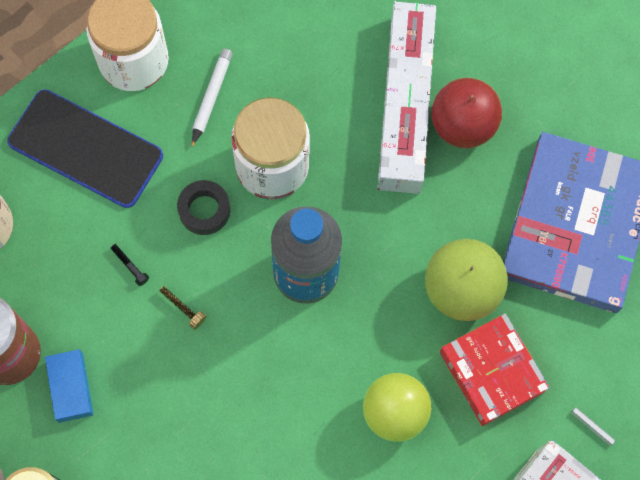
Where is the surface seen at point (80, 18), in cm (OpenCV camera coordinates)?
(-42.9, -39.7, 220.0)

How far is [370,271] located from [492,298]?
0.456ft

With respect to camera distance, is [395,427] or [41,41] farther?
[41,41]

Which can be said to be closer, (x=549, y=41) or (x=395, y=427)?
(x=395, y=427)

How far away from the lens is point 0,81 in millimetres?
2162

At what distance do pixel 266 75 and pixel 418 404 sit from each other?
0.405 meters

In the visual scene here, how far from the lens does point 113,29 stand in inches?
49.06

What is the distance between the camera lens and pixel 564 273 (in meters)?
1.256

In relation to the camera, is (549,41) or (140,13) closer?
(140,13)

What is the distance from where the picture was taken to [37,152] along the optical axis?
51.31 inches

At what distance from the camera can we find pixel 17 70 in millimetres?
2169

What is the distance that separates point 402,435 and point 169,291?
281 millimetres

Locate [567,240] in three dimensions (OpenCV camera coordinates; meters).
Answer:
(0.255, 0.001, 1.266)

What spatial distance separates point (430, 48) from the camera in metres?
1.311

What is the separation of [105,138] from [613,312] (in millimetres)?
564

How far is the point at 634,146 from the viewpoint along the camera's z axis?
132.5 cm

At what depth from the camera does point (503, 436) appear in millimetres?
1231
